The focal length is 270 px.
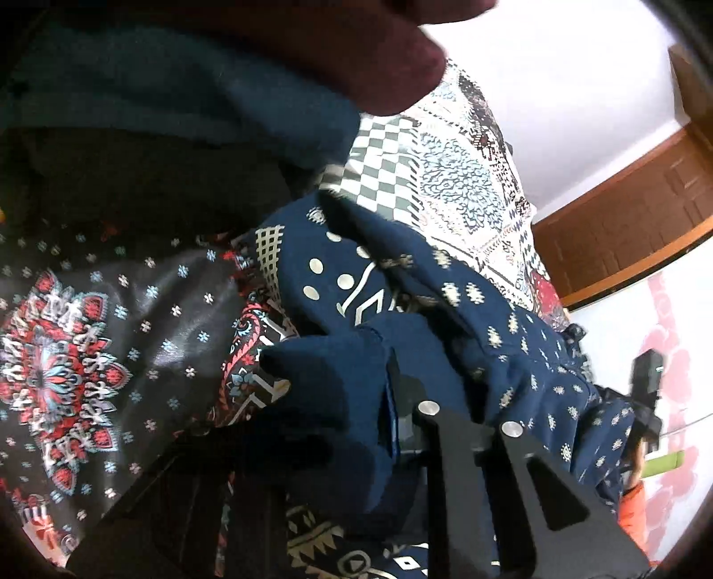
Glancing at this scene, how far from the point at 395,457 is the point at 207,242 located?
5.94 inches

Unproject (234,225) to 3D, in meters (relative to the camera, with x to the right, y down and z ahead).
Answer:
(-0.070, -0.035, 0.142)

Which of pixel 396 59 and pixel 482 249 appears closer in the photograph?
pixel 396 59

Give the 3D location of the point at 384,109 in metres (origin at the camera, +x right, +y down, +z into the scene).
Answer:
(0.016, -0.103, 0.135)

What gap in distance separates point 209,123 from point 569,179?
2304 mm

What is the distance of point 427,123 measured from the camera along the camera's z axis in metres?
0.270

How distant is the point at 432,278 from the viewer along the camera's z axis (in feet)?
0.417

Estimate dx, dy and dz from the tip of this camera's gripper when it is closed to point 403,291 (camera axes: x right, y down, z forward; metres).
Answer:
(0.023, -0.033, 0.006)

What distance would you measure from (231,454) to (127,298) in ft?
0.318

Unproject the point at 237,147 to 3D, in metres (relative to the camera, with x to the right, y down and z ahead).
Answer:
(-0.054, -0.063, 0.103)

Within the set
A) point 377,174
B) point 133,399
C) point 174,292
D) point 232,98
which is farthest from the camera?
point 377,174

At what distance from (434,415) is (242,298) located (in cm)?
12.7

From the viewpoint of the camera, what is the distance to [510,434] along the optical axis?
65 millimetres

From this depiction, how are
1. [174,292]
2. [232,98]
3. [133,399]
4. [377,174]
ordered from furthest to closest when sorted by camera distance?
[377,174]
[174,292]
[133,399]
[232,98]

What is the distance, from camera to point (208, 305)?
14.2 centimetres

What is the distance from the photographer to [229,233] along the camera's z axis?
0.505 ft

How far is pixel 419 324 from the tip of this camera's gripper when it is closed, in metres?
0.035

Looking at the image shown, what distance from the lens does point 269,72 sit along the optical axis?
7.2cm

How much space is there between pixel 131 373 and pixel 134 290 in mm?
43

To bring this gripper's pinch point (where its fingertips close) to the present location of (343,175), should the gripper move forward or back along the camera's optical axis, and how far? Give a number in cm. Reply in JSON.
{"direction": "forward", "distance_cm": 7.0}

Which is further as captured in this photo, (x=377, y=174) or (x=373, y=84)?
(x=377, y=174)

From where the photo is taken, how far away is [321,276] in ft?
0.420

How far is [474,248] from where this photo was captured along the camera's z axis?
0.213 metres

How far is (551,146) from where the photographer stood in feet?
4.192

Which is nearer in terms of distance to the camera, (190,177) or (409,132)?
(190,177)

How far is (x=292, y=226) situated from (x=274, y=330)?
5.2cm

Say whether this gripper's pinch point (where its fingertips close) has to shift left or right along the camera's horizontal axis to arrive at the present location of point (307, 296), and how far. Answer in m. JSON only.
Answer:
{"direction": "left", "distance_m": 0.022}
